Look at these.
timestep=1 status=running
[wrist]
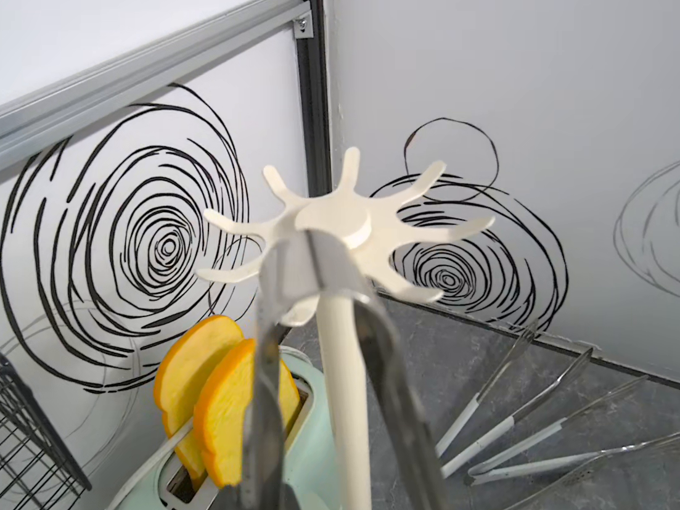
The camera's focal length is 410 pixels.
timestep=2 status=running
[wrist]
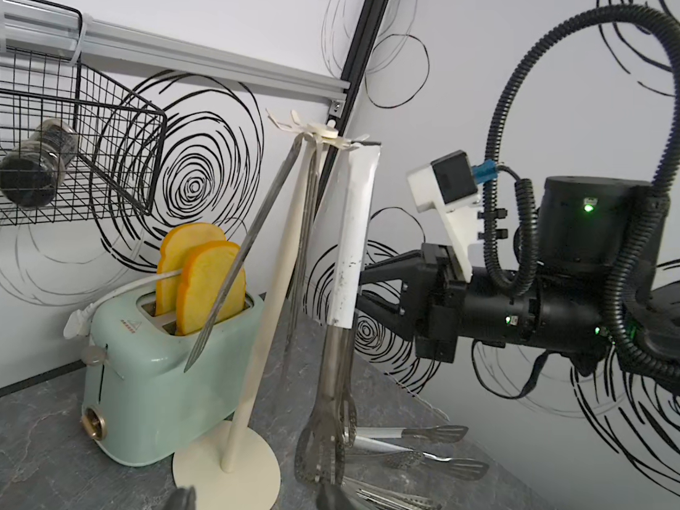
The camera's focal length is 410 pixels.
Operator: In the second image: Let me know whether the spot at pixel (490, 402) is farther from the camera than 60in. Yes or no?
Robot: no
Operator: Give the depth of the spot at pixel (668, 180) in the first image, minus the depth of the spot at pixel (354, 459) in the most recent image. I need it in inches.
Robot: -3.1
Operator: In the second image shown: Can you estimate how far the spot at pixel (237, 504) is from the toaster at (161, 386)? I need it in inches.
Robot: 6.8
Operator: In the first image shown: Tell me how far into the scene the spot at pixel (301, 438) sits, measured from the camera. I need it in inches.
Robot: 13.6
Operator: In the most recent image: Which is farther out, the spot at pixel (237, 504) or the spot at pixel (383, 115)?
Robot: spot at pixel (383, 115)
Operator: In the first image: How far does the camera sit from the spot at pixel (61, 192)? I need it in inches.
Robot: 12.3
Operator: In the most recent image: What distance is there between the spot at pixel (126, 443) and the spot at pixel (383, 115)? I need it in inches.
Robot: 26.2
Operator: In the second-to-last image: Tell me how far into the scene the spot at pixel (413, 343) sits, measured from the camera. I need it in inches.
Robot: 25.3
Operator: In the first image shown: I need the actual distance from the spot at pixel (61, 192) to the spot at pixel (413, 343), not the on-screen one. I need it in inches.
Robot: 19.8
